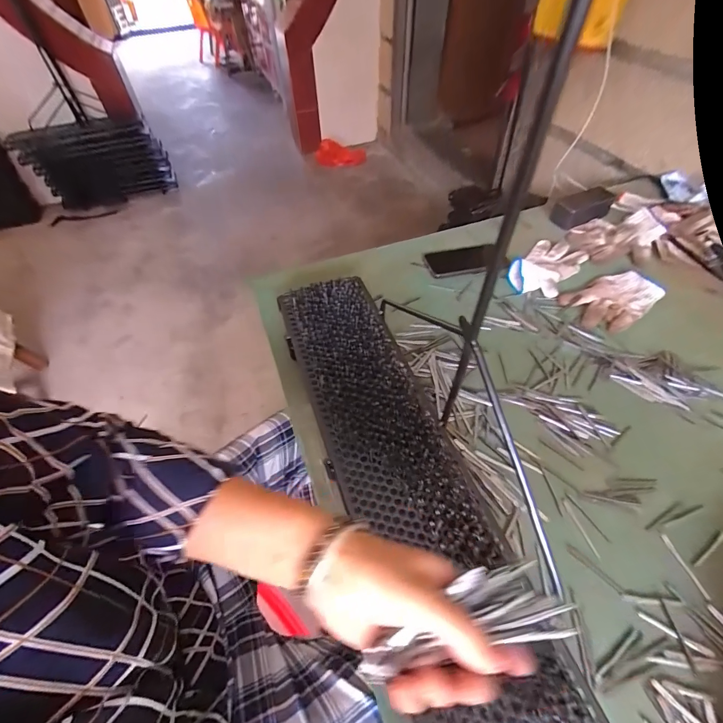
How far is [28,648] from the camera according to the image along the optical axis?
0.174 metres

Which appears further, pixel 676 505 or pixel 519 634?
pixel 676 505

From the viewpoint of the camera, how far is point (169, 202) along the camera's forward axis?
90.15 inches

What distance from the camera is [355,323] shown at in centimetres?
54.2

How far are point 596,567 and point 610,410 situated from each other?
0.225m

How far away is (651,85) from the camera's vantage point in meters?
1.126

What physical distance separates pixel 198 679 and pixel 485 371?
15.49 inches

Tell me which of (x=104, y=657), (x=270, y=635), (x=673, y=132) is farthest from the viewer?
(x=673, y=132)

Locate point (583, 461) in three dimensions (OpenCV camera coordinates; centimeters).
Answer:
(30.0, 13.6, 49.1)

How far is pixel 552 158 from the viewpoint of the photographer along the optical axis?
107.1 cm

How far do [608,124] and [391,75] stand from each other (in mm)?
1435

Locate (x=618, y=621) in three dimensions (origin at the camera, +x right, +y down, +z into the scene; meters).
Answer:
(0.269, 0.272, 0.380)

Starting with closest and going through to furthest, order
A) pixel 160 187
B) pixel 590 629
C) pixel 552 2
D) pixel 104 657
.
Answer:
pixel 104 657 < pixel 590 629 < pixel 552 2 < pixel 160 187

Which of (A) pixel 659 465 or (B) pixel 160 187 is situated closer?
(A) pixel 659 465

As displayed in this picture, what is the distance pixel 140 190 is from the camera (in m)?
2.184

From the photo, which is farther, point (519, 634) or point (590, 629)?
point (590, 629)

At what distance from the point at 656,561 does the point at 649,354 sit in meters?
0.338

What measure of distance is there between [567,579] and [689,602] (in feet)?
0.418

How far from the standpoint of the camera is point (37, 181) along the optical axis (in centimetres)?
201.8

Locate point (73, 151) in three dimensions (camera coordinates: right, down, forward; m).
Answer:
(-1.598, -1.166, 2.018)

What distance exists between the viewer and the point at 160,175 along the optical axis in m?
2.175

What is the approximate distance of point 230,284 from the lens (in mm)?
1728

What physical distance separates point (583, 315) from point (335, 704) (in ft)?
2.221
